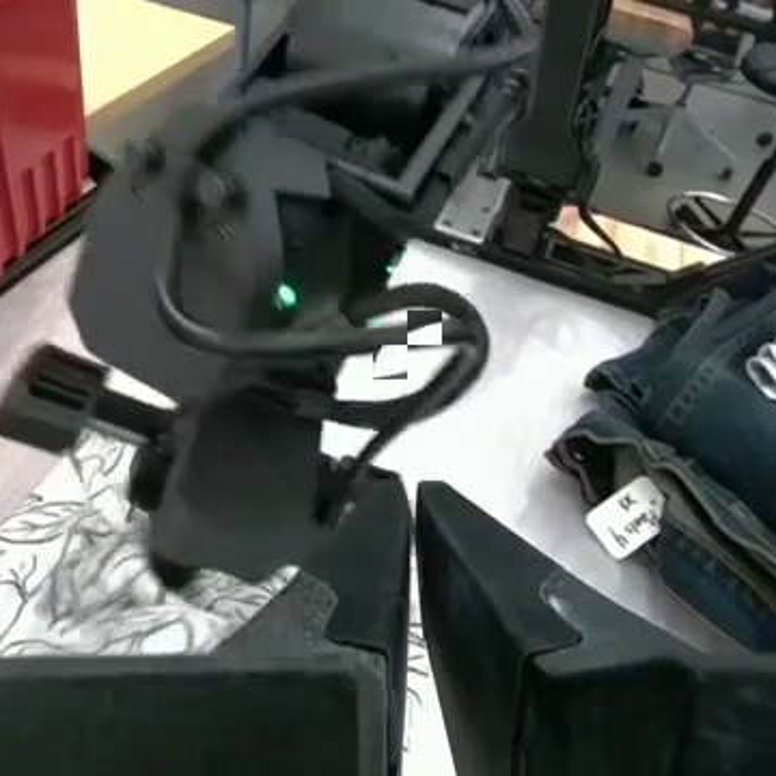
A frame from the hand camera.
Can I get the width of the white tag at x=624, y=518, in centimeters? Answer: 3.4 centimeters
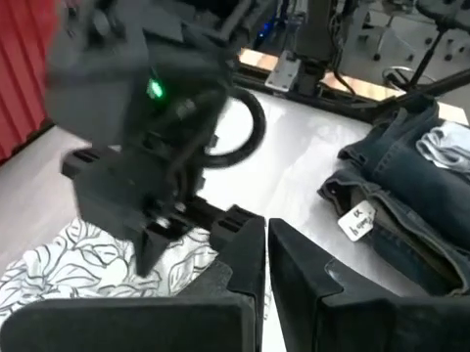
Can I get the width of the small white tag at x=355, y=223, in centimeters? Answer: 3.3 centimeters
